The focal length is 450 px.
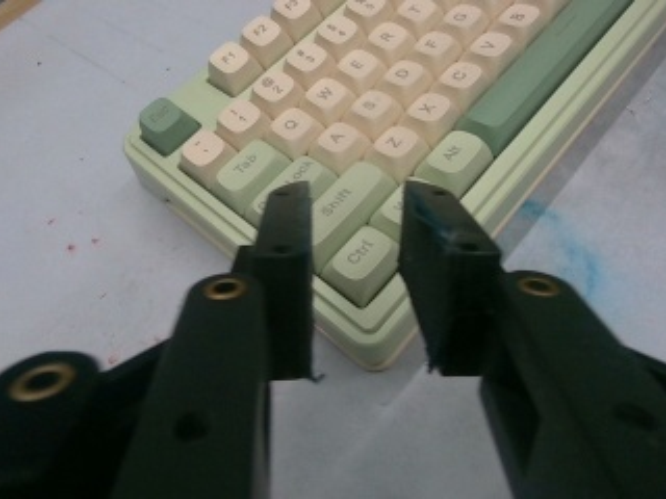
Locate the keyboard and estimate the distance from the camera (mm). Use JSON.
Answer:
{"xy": [381, 94], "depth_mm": 167}

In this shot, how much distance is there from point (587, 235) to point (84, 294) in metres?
0.198

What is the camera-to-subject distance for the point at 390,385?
144 mm

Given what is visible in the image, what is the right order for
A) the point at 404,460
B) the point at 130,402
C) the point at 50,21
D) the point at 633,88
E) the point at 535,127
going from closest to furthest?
the point at 130,402, the point at 404,460, the point at 535,127, the point at 633,88, the point at 50,21

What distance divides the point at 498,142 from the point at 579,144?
0.147 feet

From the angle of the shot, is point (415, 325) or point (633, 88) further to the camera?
point (633, 88)

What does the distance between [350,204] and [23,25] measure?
1.078 ft

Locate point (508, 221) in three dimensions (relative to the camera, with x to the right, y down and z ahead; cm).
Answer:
(6.4, -1.0, 16.4)

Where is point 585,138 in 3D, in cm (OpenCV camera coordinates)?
(9.8, -4.3, 17.5)

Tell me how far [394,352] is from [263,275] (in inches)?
3.00

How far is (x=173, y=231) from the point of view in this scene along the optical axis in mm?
197

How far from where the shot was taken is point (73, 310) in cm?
18.6

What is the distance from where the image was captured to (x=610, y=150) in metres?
0.169

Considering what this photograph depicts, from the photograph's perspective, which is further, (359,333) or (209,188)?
(209,188)

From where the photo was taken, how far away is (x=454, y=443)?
132mm

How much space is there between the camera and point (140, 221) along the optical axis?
0.204 m

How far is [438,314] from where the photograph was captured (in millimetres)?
87

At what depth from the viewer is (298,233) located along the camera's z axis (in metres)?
0.088
